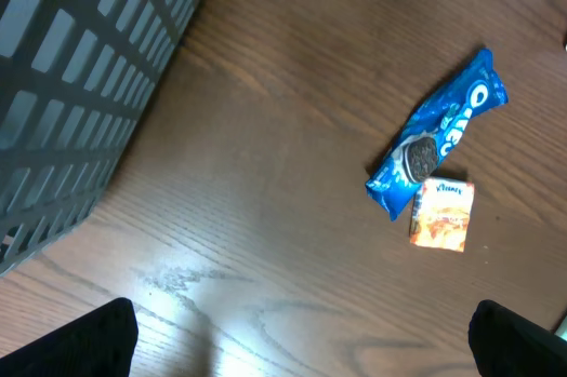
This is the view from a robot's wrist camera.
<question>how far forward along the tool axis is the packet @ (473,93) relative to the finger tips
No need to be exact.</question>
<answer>Counting only the direction the gripper points, the packet @ (473,93) is ahead of the jaw tips by 0.28 metres.</answer>
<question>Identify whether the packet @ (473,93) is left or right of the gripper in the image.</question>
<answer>To center on the packet @ (473,93), the arm must translate right.</answer>
